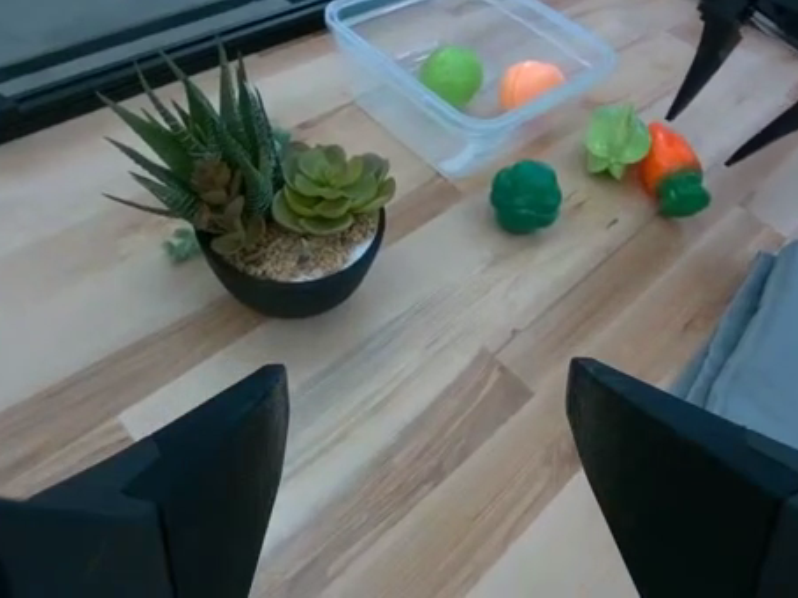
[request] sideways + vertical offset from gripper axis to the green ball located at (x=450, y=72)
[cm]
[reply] right: 4.8 cm, then up: 6.1 cm
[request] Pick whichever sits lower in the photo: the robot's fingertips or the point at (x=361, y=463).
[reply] the point at (x=361, y=463)
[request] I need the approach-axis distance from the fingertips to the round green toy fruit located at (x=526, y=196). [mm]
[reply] 271 mm
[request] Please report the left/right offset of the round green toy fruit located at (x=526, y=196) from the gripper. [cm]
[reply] right: 8.8 cm
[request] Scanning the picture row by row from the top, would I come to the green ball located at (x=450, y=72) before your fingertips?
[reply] yes
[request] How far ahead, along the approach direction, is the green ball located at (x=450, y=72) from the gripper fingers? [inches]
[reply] 14.5 in
